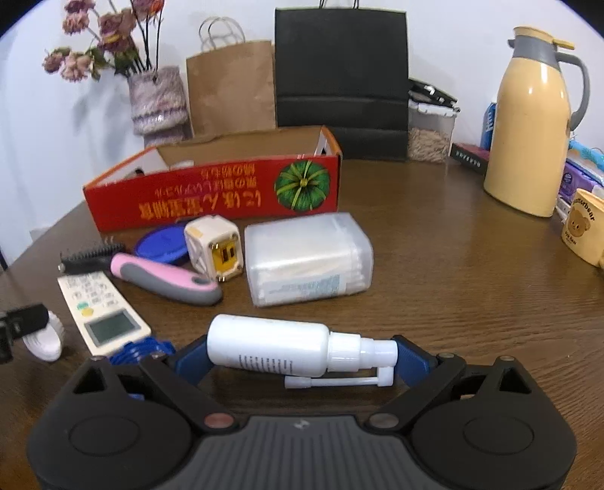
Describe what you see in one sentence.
A white bottle with a long nozzle is between the black jaws of my gripper, above a brown wooden table holding a red box, a pink-handled brush, a remote control, a plastic container, paper bags, a vase of flowers and a yellow jug.
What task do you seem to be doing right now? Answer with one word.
Grasping
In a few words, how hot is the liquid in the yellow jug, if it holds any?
Can't tell from a photo.
Is the surface at [420, 94] or the surface at [77, 305] the nearer one?
The surface at [77, 305]
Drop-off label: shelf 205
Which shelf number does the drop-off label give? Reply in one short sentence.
The label gives shelf 205.
Is the white spray bottle seen at [271, 345] nearer to the point the photo was taken from than the surface at [194, 454]? Yes or no?
No
